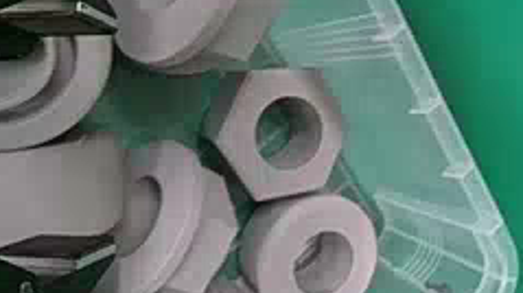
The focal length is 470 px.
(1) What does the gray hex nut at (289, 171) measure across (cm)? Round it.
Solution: 9 centimeters
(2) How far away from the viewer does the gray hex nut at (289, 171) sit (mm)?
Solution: 322 millimeters
